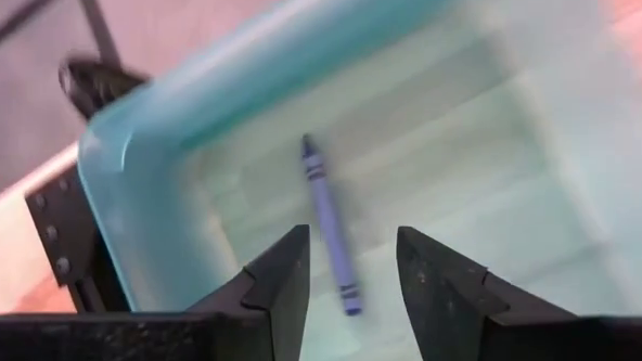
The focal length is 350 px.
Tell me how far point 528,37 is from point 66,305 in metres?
0.31

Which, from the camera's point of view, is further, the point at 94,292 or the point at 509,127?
the point at 94,292

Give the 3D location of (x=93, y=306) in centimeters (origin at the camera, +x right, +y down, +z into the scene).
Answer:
(-13.2, 7.3, 20.3)

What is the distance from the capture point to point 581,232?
15.1cm

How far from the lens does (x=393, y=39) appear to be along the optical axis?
6.74 inches

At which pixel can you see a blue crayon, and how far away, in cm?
[330,222], 17.6 cm

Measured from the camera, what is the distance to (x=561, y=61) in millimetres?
153

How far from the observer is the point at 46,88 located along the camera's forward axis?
1275 mm

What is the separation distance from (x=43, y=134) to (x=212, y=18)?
2.604 feet

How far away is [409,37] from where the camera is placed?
0.17m

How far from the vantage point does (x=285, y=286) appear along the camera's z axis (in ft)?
0.22

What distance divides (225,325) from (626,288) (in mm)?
181

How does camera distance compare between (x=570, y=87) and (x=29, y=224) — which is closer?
(x=570, y=87)

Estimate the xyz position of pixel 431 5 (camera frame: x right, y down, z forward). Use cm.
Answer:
(5.2, -8.3, 16.6)

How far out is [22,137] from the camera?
1325 millimetres

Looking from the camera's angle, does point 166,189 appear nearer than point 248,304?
No

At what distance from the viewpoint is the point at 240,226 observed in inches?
7.66

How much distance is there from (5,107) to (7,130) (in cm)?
8.7
